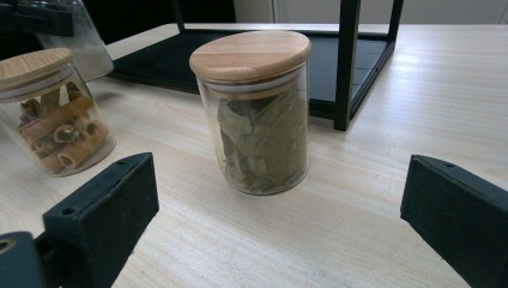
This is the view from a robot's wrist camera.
What's the grasp width for the bay-leaf jar at (254, 113)? In metres, please.
Answer:
0.06 metres
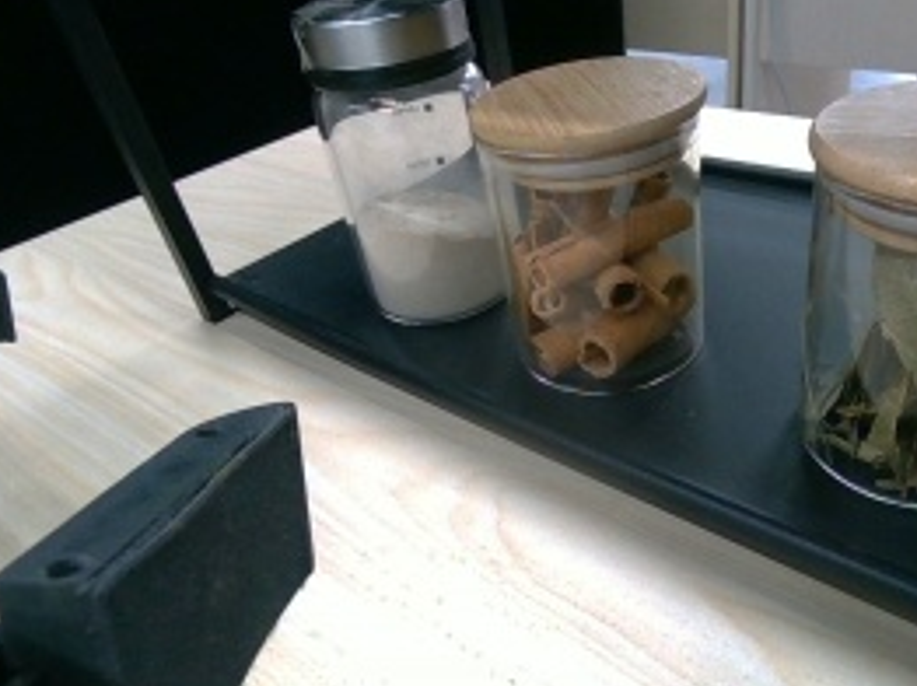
What's the grasp width for the cinnamon-stick jar at (589, 225)? In metres, please.
Answer:
0.06 metres
